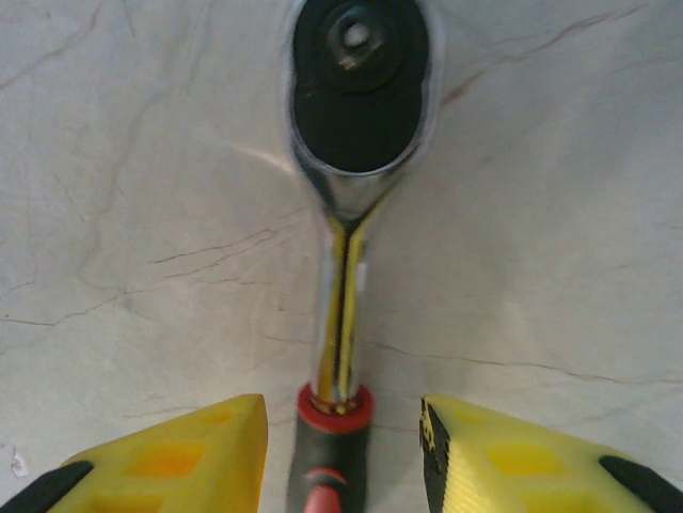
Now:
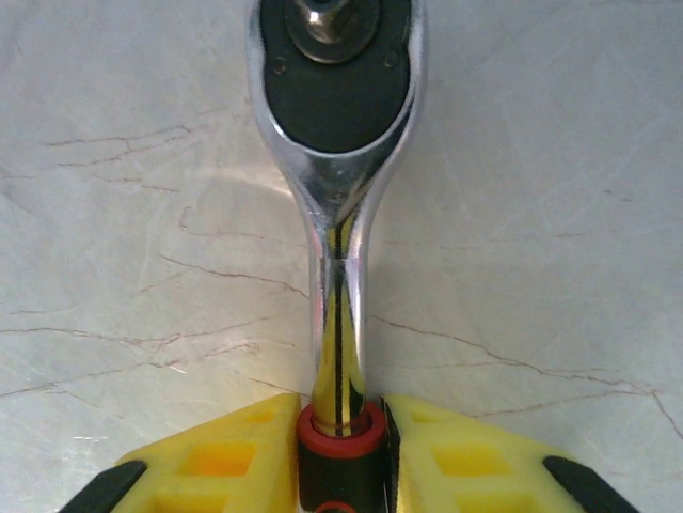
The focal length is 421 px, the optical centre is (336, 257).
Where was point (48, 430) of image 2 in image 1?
hidden
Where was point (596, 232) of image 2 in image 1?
[651, 260]
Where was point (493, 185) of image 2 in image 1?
[552, 235]
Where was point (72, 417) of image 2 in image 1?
hidden
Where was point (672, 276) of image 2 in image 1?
out of view
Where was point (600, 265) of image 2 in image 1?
[659, 287]
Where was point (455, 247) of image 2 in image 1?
[524, 292]
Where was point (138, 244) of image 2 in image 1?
[244, 330]
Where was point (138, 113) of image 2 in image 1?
[228, 226]
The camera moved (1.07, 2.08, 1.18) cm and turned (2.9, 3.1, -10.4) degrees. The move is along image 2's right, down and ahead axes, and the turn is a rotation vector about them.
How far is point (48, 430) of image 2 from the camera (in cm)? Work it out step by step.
In image 1: hidden, so can't triangulate
Depth ≈ 10.4 cm
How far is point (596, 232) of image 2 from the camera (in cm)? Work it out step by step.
In image 1: (651, 260)
Lens distortion: small
Without the rotation = (651, 260) rotated by (-2.9, -3.1, 10.4) degrees = (611, 334)
Disparity in y = 334 − 232 = 102 px
Pixels from centre = 334 − 257 = 77 px
Depth = (focal length × move down − pixels from centre × move ahead) ÷ disparity = (421 × 2.08 − 77 × 1.18) ÷ 102 = (875.68 − 90.86) ÷ 102 = 784.82 ÷ 102 = 7.7 cm
